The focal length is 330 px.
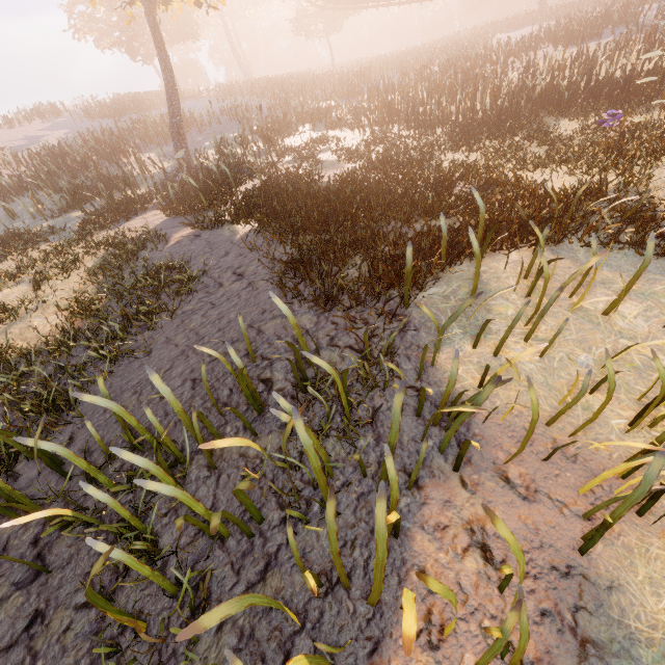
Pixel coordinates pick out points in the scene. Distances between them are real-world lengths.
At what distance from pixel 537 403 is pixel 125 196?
45.8 feet

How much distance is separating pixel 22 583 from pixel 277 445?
2.39 meters

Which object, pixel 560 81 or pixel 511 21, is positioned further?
pixel 511 21

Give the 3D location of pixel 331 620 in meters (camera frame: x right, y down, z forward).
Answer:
(0.00, 1.92, 2.21)

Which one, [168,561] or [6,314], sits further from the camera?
[6,314]

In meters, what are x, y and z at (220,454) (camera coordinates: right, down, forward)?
(-1.16, 1.27, 3.45)

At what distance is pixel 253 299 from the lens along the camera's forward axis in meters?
5.89

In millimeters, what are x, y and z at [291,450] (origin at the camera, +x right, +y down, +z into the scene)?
(-409, 1175, 3312)

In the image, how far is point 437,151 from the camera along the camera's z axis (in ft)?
35.7

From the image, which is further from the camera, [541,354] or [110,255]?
[110,255]

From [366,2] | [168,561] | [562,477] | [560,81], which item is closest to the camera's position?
[168,561]

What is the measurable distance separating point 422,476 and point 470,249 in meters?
3.78

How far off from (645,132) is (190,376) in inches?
524

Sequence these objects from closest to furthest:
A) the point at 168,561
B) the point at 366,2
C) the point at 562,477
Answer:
the point at 168,561 < the point at 562,477 < the point at 366,2

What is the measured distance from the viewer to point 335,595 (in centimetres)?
231

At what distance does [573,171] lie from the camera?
7430mm

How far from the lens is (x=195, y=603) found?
245cm

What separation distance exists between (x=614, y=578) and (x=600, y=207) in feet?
18.0

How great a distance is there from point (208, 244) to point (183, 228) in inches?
84.5

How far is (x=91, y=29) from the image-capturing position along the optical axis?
4056 centimetres

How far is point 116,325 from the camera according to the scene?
584 centimetres

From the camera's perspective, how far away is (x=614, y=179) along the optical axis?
20.9 ft

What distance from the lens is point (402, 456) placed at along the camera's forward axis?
3.12 meters
